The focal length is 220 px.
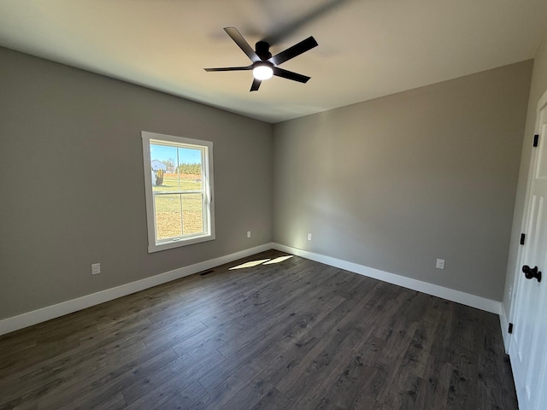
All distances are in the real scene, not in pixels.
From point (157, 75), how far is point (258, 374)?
10.2ft

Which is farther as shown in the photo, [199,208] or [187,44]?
[199,208]

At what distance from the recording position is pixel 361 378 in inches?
64.4

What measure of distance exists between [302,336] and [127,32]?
3.01m

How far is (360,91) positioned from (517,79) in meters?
1.49

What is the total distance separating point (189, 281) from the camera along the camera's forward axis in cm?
319

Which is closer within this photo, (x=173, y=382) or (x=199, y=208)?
(x=173, y=382)

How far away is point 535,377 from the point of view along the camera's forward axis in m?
1.21

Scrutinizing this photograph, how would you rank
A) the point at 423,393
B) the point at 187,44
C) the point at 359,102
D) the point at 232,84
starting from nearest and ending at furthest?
the point at 423,393
the point at 187,44
the point at 232,84
the point at 359,102

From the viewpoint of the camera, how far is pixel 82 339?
202cm

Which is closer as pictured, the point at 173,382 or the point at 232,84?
the point at 173,382

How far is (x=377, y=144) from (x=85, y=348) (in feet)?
13.1

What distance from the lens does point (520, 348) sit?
1558mm

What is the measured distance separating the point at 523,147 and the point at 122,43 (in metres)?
3.86

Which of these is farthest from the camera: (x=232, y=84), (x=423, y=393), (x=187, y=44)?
(x=232, y=84)

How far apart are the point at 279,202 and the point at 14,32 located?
3.82 metres

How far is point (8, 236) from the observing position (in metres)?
2.05

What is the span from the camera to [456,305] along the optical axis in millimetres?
2574

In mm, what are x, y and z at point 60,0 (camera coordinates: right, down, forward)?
(-1407, -1350, 1442)

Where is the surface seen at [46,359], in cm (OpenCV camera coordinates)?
(-186, 127, 179)

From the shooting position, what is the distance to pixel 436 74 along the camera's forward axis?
2416 millimetres

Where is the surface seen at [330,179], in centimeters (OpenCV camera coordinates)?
(97, -43, 372)

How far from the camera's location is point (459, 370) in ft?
5.57
